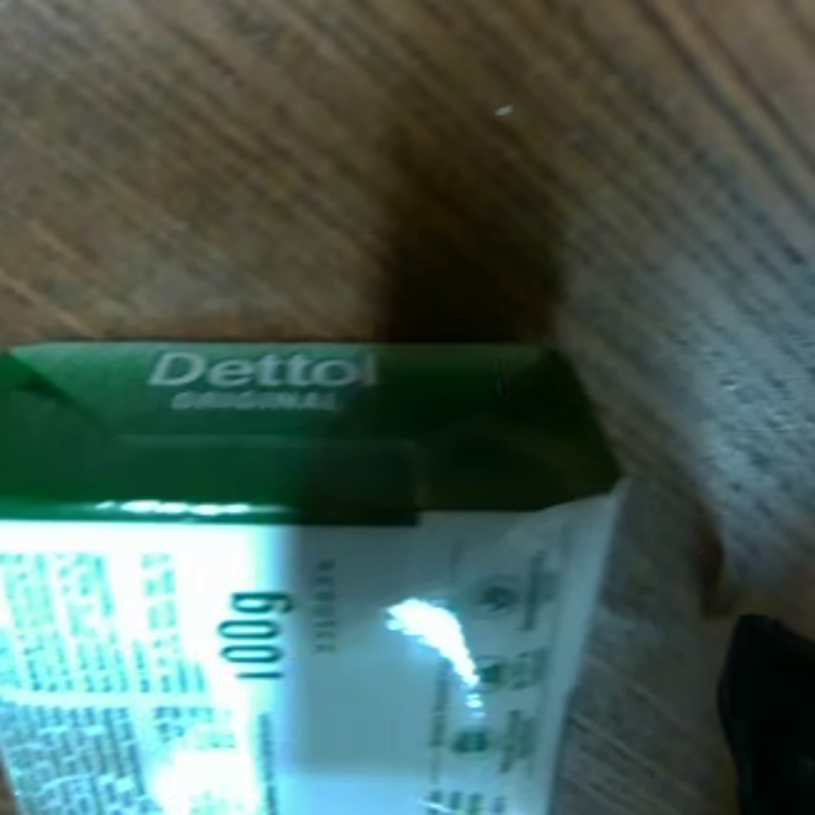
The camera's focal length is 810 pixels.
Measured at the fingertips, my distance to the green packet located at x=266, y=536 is 41mm.
